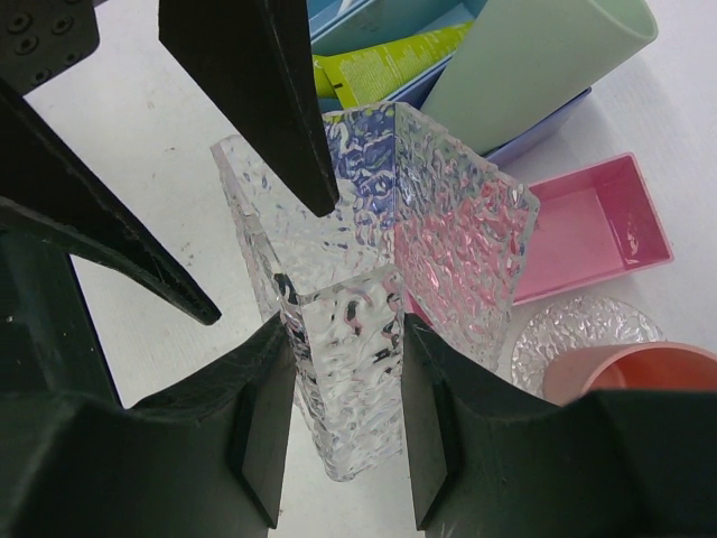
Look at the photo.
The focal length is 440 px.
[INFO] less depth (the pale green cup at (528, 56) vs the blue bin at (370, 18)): The pale green cup
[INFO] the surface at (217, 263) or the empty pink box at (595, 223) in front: The empty pink box at (595, 223)
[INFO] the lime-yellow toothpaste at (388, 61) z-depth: 31.1cm
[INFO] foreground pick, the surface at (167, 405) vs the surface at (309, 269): The surface at (167, 405)
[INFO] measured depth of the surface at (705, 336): 32.2cm
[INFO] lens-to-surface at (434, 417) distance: 8.3cm
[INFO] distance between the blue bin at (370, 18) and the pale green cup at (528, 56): 15.2cm
